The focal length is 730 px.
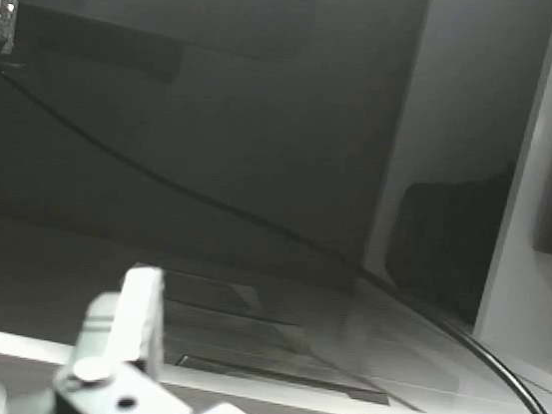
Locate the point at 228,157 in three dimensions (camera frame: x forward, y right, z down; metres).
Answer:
(1.247, -0.084, -0.085)

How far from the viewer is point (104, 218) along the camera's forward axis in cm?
120.2

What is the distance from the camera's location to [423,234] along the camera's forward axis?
116.8 centimetres

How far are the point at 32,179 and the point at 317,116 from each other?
1.618ft

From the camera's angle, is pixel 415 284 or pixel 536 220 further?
pixel 415 284

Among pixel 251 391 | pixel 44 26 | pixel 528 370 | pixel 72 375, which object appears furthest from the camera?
pixel 44 26

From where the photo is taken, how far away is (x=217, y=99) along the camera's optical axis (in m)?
1.24

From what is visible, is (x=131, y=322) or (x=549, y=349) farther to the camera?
(x=549, y=349)

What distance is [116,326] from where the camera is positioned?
0.440 feet

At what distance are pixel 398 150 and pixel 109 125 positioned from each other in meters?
0.50

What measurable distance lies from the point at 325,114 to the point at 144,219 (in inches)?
14.24

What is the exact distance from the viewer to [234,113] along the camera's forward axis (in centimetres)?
124.3

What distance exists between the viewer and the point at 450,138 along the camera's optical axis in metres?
1.22

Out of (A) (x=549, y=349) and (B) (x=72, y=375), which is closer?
(B) (x=72, y=375)

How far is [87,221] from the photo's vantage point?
3.922 ft

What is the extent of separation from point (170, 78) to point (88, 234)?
0.29 meters

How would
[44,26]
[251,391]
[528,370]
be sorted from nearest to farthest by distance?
1. [251,391]
2. [528,370]
3. [44,26]

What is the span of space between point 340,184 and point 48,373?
3.107 ft

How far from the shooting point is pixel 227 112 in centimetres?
124.1

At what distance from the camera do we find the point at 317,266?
1303 mm

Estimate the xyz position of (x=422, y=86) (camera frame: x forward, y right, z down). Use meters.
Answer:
(1.274, 0.247, -0.206)

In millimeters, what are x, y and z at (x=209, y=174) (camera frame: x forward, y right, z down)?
(1242, -116, -56)

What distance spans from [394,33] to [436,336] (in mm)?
555
